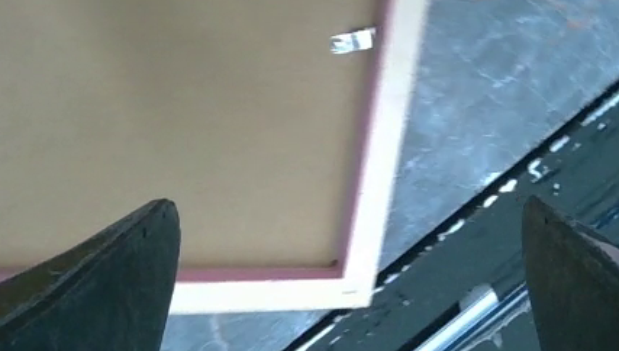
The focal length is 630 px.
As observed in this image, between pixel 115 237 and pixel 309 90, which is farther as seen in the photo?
pixel 309 90

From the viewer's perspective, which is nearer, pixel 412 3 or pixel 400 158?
pixel 412 3

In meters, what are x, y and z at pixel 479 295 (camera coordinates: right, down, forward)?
(0.090, 0.063, 0.331)

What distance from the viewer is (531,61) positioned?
286 mm

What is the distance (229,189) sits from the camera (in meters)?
0.275

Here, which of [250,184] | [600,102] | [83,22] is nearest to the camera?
[83,22]

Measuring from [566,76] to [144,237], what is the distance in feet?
0.779

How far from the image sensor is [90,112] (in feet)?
0.815

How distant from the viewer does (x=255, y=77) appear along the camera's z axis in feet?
0.847

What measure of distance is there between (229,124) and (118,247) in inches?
6.03

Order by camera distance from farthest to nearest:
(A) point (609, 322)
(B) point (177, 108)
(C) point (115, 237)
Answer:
(B) point (177, 108), (C) point (115, 237), (A) point (609, 322)

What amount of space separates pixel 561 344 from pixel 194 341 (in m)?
0.212

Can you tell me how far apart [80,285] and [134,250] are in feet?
0.073

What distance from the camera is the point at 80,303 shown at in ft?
0.323

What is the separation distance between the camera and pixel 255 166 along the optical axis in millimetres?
274

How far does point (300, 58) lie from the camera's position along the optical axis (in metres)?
0.260

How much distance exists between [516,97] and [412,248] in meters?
0.090

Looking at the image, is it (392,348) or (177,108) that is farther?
(392,348)

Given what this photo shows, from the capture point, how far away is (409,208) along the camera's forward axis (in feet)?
0.985

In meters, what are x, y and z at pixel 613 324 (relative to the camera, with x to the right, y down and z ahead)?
(0.046, 0.022, 0.093)

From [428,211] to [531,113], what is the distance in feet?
0.226

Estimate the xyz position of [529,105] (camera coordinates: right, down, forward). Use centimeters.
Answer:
(10.7, -3.4, 29.5)

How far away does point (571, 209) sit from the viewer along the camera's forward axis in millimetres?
324
